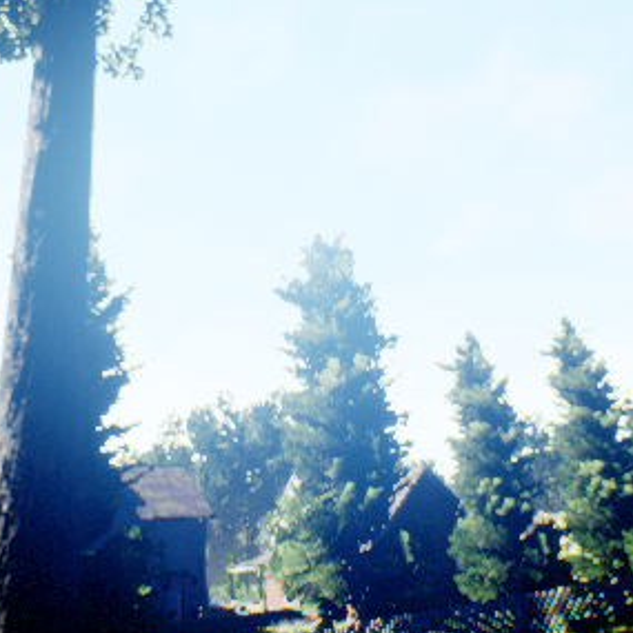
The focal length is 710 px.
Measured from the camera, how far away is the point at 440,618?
2260 cm

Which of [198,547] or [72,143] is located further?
[198,547]

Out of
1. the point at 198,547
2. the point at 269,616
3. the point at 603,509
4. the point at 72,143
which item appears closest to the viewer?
the point at 72,143

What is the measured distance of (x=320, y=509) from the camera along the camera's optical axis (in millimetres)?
23576

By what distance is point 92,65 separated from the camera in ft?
20.2

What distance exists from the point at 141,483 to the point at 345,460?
37.8m

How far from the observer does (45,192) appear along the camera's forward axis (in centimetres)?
560

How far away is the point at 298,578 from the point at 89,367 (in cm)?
926

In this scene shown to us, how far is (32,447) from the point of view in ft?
16.9

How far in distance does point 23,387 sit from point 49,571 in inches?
47.9

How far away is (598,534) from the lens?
33.6 m

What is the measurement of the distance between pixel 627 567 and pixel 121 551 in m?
23.8

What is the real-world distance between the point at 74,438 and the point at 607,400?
32.4 m

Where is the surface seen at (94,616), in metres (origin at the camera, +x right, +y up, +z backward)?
(-5.05, -6.58, -17.64)

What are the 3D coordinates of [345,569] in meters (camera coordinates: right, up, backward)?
(0.91, -7.62, -23.96)

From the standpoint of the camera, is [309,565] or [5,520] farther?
[309,565]

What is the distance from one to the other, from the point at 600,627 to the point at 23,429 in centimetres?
2646

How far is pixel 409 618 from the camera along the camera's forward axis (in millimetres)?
21852

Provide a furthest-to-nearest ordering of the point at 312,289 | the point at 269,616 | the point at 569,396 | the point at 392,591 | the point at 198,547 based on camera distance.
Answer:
the point at 198,547, the point at 269,616, the point at 569,396, the point at 312,289, the point at 392,591

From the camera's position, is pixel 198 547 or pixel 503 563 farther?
pixel 198 547

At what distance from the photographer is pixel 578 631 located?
85.3 ft

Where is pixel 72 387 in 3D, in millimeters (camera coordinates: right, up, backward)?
(-1795, -474, -5402)

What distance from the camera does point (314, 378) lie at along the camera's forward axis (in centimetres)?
2533
